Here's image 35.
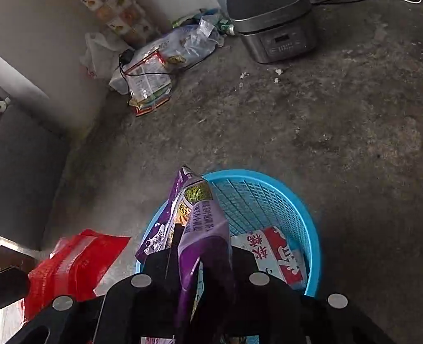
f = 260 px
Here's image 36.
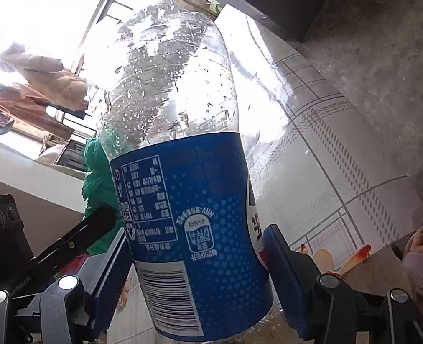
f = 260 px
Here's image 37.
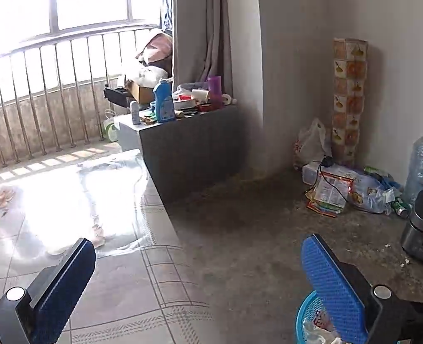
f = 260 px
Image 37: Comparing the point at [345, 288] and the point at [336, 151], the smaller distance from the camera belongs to the point at [345, 288].
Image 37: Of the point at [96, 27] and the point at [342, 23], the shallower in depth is the point at [342, 23].
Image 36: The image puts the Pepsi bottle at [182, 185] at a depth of 8.9 centimetres.
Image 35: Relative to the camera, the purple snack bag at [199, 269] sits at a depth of 7.9 centimetres.
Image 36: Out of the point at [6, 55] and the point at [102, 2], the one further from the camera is the point at [102, 2].
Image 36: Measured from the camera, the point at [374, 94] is 63.7 centimetres away.
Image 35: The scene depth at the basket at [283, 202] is 30.5 centimetres.
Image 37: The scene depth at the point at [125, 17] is 216.5 centimetres.
